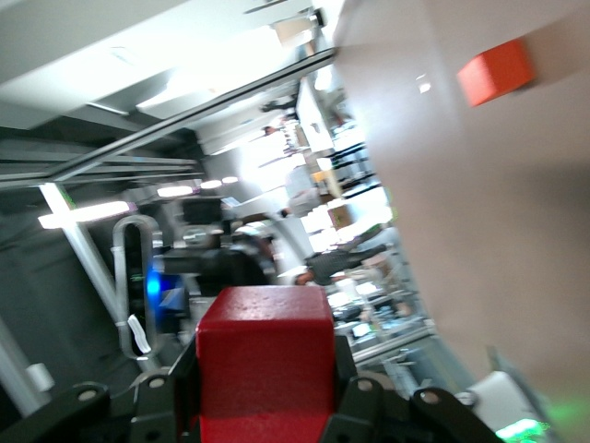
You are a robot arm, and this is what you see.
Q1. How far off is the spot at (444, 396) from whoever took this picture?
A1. ~10.6 cm

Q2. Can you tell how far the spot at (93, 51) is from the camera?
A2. ~249.6 cm

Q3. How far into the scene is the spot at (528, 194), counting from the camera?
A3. ~48.1 cm

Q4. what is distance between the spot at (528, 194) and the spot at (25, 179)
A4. ~157.4 cm

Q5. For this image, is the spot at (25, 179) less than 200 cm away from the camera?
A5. yes

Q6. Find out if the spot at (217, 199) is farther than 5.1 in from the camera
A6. yes

